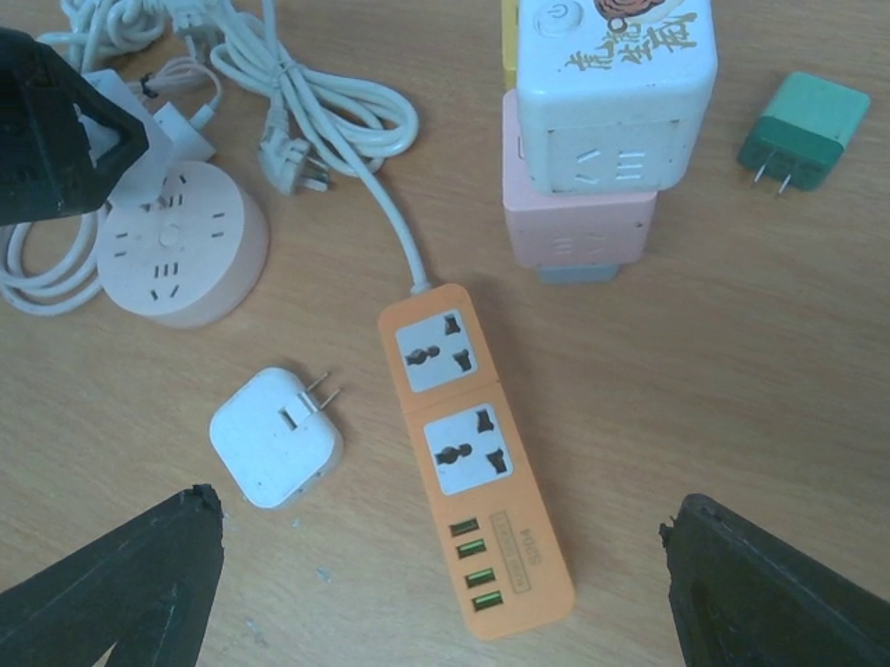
### Would you mind estimating how wide the white square plug at x=274, y=438 is? (Unit: meters)
0.071

### Width of the green plug at x=803, y=132 please. (Unit: meters)
0.041

### Could you estimate how far the orange power strip is from the camera? (Unit: meters)
0.249

